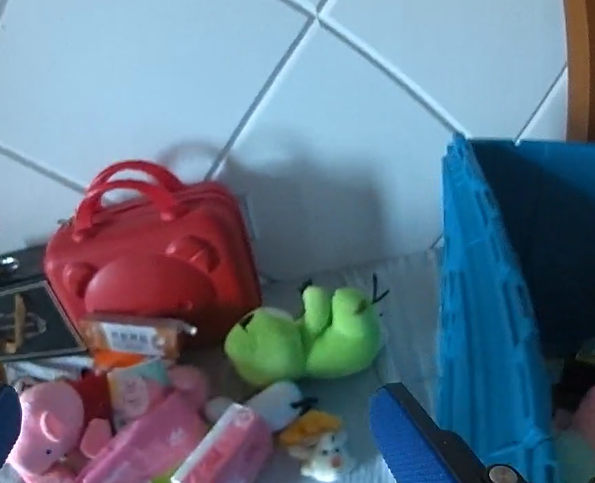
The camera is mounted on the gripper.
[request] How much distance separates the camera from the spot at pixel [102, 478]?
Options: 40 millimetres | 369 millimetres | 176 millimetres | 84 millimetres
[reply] 369 millimetres
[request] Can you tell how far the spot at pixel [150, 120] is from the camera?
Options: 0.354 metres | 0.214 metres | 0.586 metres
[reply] 0.586 metres
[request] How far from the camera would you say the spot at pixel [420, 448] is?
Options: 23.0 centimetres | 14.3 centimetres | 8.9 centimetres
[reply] 8.9 centimetres
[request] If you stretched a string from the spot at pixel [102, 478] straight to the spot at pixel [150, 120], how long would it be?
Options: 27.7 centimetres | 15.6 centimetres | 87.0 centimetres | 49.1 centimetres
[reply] 49.1 centimetres
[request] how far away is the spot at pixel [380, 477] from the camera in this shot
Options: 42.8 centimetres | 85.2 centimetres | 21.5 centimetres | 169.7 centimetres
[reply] 42.8 centimetres
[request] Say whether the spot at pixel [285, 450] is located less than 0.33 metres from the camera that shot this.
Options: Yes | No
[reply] No
